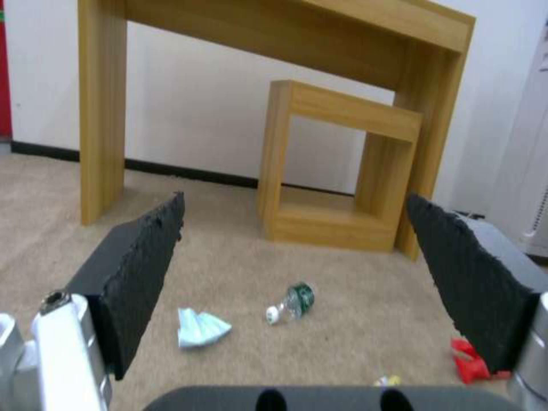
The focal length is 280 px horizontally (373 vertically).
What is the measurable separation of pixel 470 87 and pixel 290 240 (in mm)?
1650

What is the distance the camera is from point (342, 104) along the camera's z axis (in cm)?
107.5

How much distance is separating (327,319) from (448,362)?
1.074ft

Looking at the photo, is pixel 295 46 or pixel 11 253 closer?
pixel 11 253

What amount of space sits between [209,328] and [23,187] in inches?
39.59

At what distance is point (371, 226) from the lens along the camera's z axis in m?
1.22

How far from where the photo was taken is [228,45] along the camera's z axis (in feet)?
4.11

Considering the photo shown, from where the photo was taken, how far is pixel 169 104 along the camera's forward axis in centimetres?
151.3

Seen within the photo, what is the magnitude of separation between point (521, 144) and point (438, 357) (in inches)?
54.68

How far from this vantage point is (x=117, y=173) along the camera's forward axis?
1.19 m

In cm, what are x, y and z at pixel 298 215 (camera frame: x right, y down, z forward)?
(9.7, 3.2, 115.2)

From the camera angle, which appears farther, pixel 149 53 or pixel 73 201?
pixel 149 53

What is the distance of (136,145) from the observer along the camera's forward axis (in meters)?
1.52

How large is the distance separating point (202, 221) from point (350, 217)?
661 mm

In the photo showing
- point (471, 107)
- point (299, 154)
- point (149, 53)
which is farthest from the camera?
point (471, 107)

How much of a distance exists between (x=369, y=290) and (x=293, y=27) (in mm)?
922

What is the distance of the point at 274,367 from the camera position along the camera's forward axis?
60.1cm

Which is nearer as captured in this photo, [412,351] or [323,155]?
[412,351]

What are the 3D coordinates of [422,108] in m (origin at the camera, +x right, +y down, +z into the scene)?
(0.680, -0.336, 1.256)

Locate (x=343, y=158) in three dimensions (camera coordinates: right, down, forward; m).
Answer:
(0.443, -0.229, 1.776)

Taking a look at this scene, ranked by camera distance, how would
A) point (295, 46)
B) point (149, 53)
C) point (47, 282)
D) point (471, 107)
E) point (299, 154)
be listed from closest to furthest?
point (47, 282)
point (295, 46)
point (149, 53)
point (299, 154)
point (471, 107)

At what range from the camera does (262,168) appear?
137.4cm

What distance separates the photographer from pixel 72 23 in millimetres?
1328
